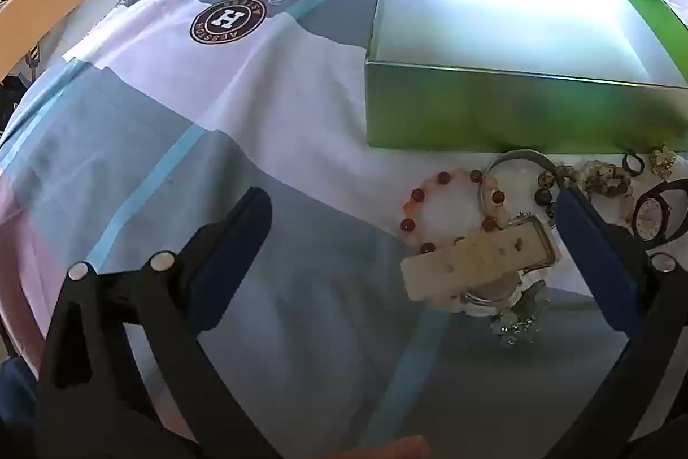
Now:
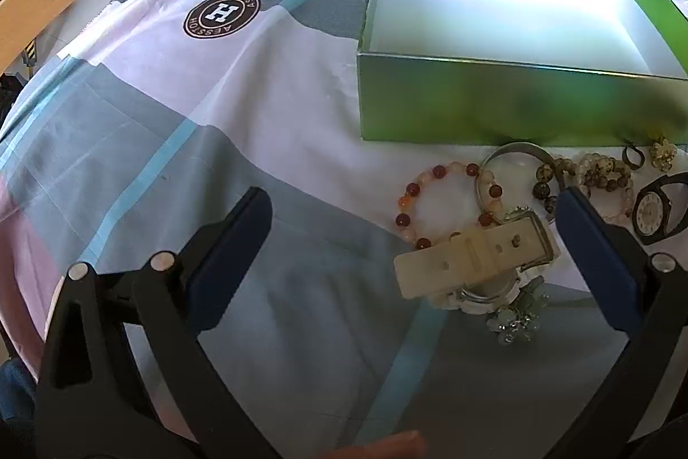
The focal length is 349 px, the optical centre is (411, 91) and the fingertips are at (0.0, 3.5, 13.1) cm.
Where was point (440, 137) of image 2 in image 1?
[445, 144]
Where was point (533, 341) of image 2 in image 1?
[535, 343]
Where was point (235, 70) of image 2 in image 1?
[242, 77]
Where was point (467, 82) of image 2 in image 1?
[472, 90]
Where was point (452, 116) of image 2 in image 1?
[457, 124]
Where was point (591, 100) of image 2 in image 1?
[593, 108]
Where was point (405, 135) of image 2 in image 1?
[410, 142]
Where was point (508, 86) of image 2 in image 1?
[512, 94]
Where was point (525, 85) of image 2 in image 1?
[528, 94]
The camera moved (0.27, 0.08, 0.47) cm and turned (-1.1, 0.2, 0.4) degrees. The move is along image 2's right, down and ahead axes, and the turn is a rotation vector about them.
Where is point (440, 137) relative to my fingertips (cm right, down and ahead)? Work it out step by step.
Same point in image 1: (445, 144)
Lens distortion: small
Without the rotation = (445, 144) rotated by (1.1, -0.2, -0.4) degrees = (444, 137)
Shift in x = 444 - 440 = 4 px, too small to triangulate
Estimated depth ≈ 21.4 cm
Right of the camera = (x - centre x) * depth / focal length = (440 - 411) * 21.4 / 349 = 1.8 cm
Down from the camera = (y - centre y) * depth / focal length = (137 - 91) * 21.4 / 349 = 2.8 cm
Offset = (right, down, depth) - fingertips = (1.8, 2.8, 21.4) - (0.0, 3.5, 13.1) = (1.8, -0.7, 8.3) cm
Would closing now pinch that exact spot? no
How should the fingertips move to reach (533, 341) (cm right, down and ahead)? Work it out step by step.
Same point in image 1: (535, 343)
Lens distortion: too large to triangulate
Estimated depth ≈ 13.6 cm
Right of the camera ≈ 6.2 cm
Down from the camera ≈ 12.8 cm
Offset = (right, down, depth) - fingertips = (6.2, 12.8, 13.6) - (0.0, 3.5, 13.1) = (6.2, 9.3, 0.5) cm
Would closing now pinch that exact spot? no
